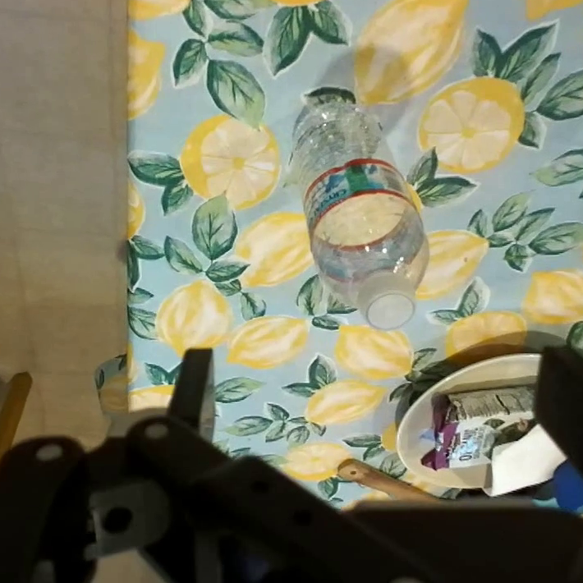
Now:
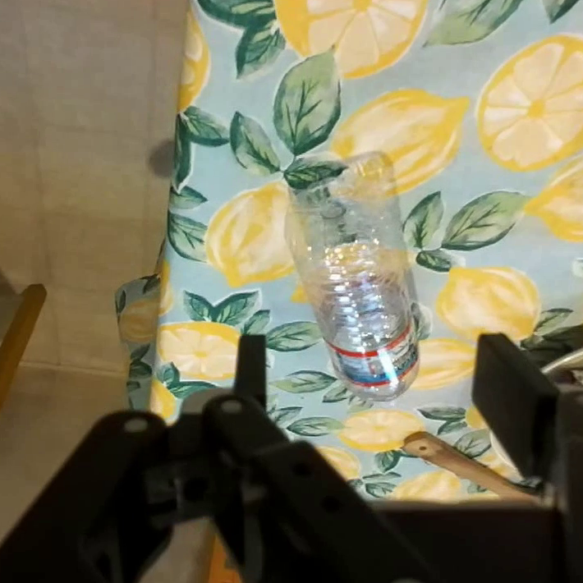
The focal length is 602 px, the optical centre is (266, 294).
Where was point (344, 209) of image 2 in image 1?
[252, 293]
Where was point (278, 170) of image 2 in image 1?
[201, 271]
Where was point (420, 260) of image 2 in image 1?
[315, 323]
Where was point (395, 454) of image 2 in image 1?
[333, 481]
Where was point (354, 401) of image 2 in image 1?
[290, 438]
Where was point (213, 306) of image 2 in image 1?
[168, 372]
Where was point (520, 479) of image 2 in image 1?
[442, 492]
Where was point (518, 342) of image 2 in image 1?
[404, 377]
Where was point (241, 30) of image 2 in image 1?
[162, 187]
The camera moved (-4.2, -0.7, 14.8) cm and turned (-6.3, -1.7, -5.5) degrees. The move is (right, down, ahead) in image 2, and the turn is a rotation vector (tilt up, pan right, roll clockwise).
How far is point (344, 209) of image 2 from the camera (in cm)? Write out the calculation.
Match in image 1: (252, 293)
Lens distortion: small
With the camera's turn undone = (252, 293) rotated by (6.3, 1.7, 5.5) degrees = (273, 226)
Parallax in x = 273 - 344 = -71 px
Pixels from centre = 273 - 266 = 7 px
Depth = (focal length * move right - pixels from centre * move ahead) / parallax = (602 * (-4.2) - 7 * 14.8) / (-71) = (-2528.4 - 103.6) / (-71) = -2632 / (-71) = 37.1 cm
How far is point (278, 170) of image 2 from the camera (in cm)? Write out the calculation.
Match in image 1: (201, 271)
Lens distortion: small
With the camera's turn undone = (201, 271) rotated by (6.3, 1.7, 5.5) degrees = (224, 199)
Parallax in x = 224 - 278 = -54 px
Pixels from centre = 224 - 266 = -42 px
Depth = (focal length * move right - pixels from centre * move ahead) / parallax = (602 * (-4.2) - (-42) * 14.8) / (-54) = (-2528.4 - (-621.6)) / (-54) = -1906.8 / (-54) = 35.3 cm
